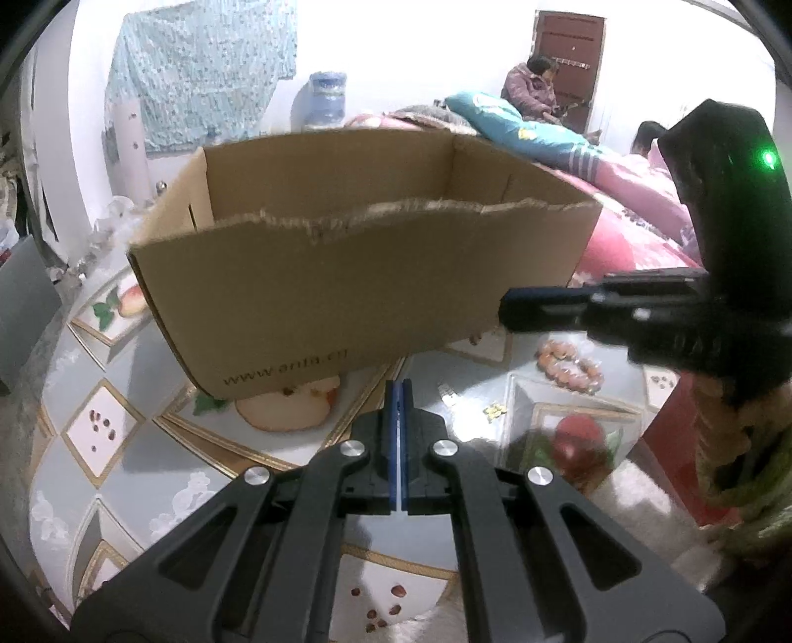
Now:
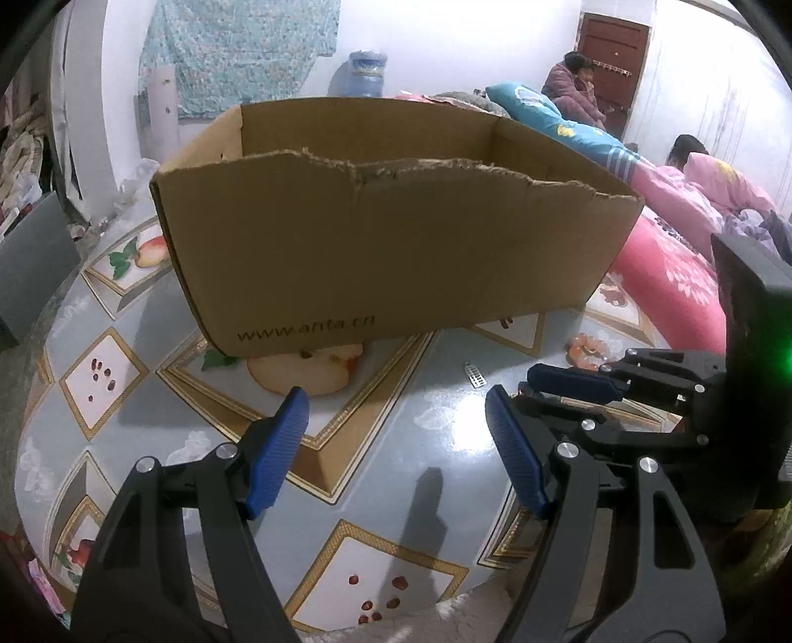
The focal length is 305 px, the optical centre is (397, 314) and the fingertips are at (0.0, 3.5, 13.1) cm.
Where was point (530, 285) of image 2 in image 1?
[494, 301]
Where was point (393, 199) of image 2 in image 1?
[350, 245]
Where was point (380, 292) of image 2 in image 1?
[348, 329]
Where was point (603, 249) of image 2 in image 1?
[565, 255]
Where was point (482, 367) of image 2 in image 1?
[455, 385]
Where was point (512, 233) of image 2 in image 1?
[468, 259]
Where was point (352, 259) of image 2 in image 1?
[318, 304]
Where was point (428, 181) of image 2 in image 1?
[380, 225]
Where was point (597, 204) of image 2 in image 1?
[552, 216]
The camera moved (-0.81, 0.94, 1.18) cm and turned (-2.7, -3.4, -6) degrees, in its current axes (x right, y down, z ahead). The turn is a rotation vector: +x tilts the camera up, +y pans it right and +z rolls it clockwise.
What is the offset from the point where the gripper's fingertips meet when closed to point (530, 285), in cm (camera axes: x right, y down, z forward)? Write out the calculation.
Match in image 1: (494, 301)
Lens distortion: too large to triangulate
Estimated depth ≈ 19.0 cm
Right of the camera ≈ 8.9 cm
Down from the camera ≈ -2.0 cm
Offset = (right, down, depth) - fingertips = (8.9, -2.0, 19.0) - (0.0, 3.5, 13.1) = (8.9, -5.5, 5.9) cm
Would the fingertips close on that exact spot? no
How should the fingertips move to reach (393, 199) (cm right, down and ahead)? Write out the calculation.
Match in image 1: (350, 245)
Lens distortion: too large to triangulate
Estimated depth ≈ 11.4 cm
Right of the camera ≈ -0.2 cm
Down from the camera ≈ -4.6 cm
Offset = (right, down, depth) - fingertips = (-0.2, -4.6, 11.4) - (0.0, 3.5, 13.1) = (-0.2, -8.1, -1.7) cm
Would the fingertips close on that exact spot? no
